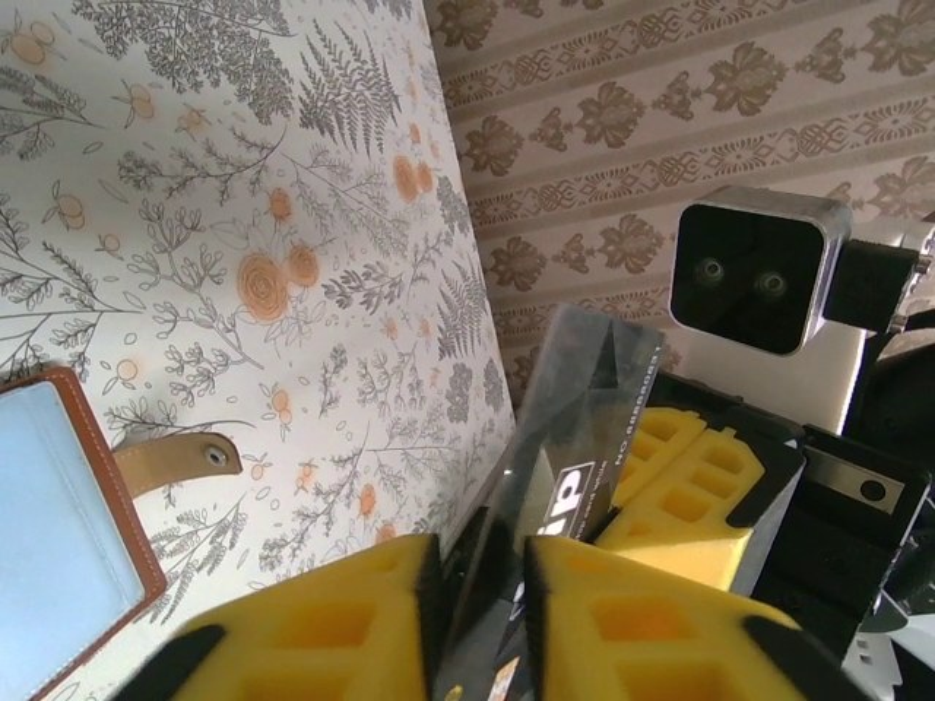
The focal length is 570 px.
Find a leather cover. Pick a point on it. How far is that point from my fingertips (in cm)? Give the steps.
Where the fingertips would meet: at (483, 559), depth: about 9.4 cm
Leather cover: at (79, 568), depth: about 20.7 cm
Forward = object depth - fingertip depth = 20.7 - 9.4 = 11.3 cm
Right of the fingertips: about -14.6 cm
Down from the fingertips: about 4.6 cm
Distance = sqrt(forward^2 + right^2 + down^2) = sqrt(11.3^2 + (-14.6)^2 + 4.6^2) = 19.0 cm
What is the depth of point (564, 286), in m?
0.69
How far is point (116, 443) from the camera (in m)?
0.23
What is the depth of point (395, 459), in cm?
43.1
